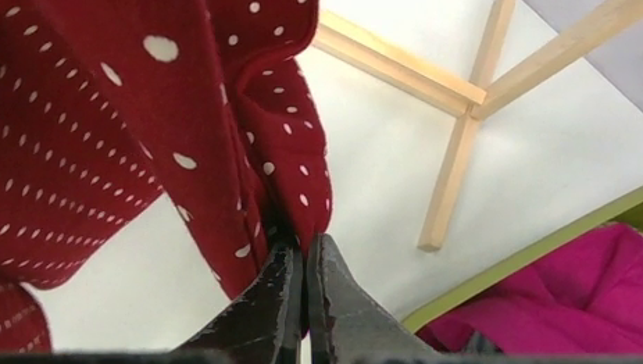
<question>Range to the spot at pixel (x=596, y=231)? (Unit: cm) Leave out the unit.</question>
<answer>40.5</answer>
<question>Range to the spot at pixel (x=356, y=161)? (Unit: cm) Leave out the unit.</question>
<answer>52.3</answer>
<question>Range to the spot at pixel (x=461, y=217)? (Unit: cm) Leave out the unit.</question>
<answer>53.9</answer>
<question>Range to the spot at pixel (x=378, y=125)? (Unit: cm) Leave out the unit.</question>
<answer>53.9</answer>
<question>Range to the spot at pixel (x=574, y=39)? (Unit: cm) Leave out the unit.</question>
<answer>41.4</answer>
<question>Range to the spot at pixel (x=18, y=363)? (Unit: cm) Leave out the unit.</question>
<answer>3.3</answer>
